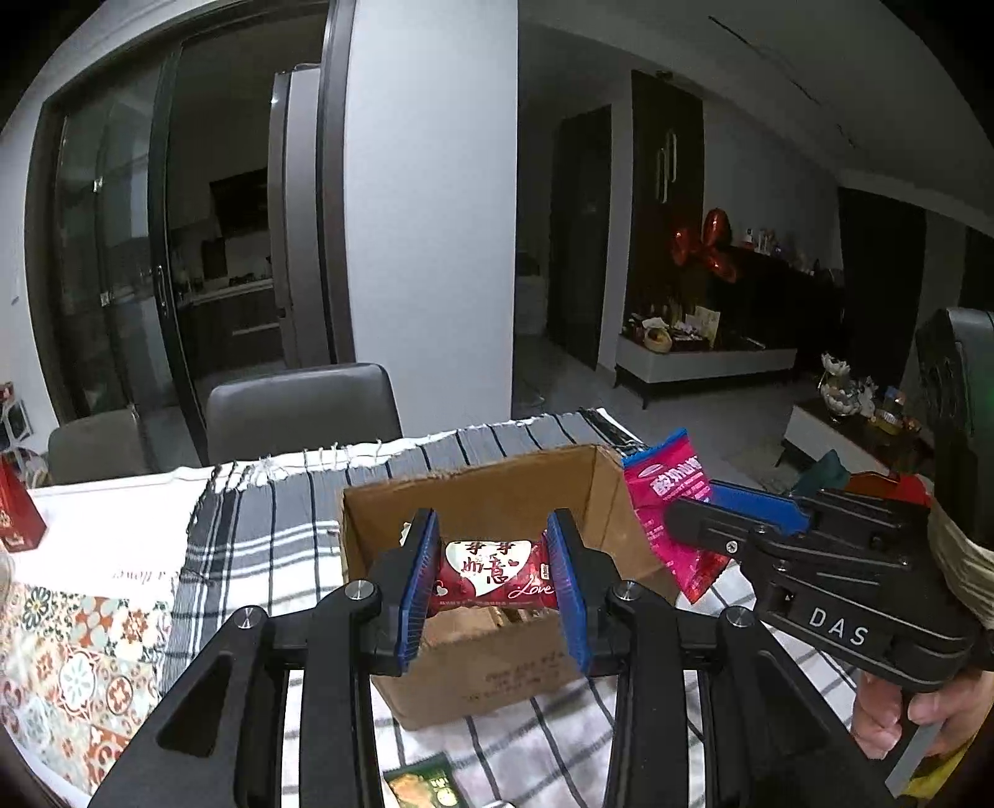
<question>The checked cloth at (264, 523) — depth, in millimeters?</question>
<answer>Roughly 436 mm</answer>
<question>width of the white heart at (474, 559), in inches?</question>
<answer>Roughly 0.8 in</answer>
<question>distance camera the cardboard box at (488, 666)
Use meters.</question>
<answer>Roughly 0.194 m</answer>
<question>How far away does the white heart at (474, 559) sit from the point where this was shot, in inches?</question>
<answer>Roughly 4.5 in</answer>
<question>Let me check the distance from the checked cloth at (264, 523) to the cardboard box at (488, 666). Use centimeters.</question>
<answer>Roughly 38.9 cm</answer>
